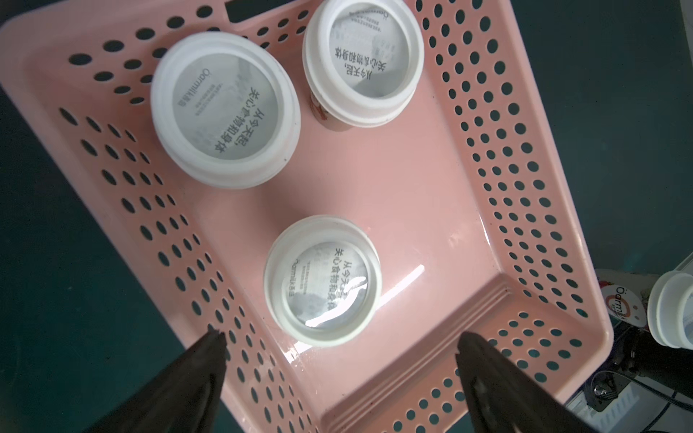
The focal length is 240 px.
Q1. The gripper needs to line up with the white-lidded yogurt cup at (225, 100); what side-to-side move does that take?
A1. 5.7 centimeters left

Q2. How much approach distance remains between the fingertips and the white-lidded yogurt cup at (225, 100)?
A2. roughly 6.6 centimeters

Q3. How far forward must the end effector still travel before its fingertips draw level with the pink basket at (458, 200)?
A3. roughly 15.7 centimeters

Q4. how much left or right till im lined up with the pink basket at (458, 200)
A4. 11.5 centimeters right

